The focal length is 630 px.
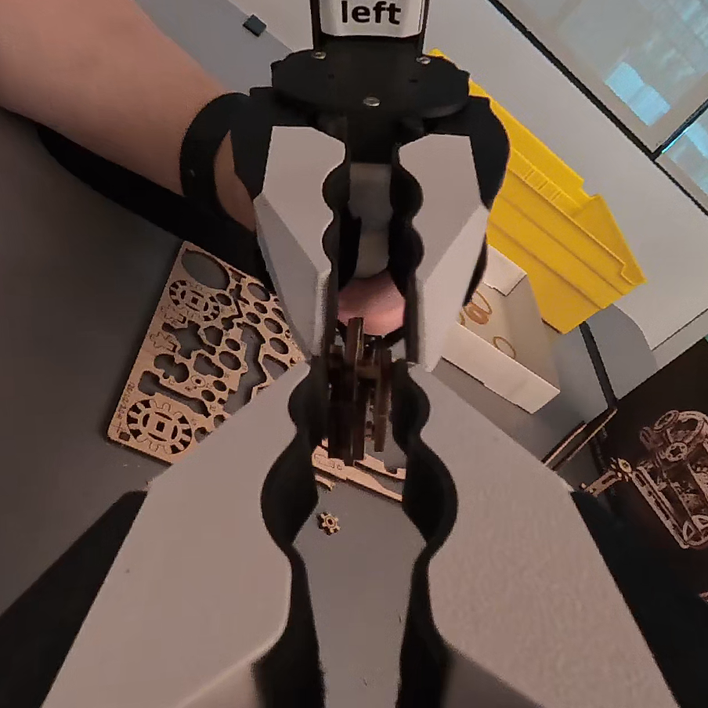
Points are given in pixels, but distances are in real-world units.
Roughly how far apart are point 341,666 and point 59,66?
1.078 feet

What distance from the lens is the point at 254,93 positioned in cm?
23.7

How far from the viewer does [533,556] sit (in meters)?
0.080

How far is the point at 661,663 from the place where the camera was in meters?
0.065

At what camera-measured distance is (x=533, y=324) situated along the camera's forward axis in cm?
60.2

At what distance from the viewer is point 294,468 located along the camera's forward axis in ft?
0.330

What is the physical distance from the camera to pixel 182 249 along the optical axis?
38.8 centimetres

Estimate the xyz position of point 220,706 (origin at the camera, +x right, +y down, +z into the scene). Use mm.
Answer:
(-14, 37, 63)

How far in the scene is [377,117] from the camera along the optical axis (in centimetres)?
22.9

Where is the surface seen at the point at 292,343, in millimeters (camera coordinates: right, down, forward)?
(-38, -3, 393)

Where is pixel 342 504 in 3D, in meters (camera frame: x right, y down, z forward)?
(-0.006, 0.082, 0.330)

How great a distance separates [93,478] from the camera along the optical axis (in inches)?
10.03

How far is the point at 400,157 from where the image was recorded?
0.689 feet

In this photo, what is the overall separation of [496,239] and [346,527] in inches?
16.03
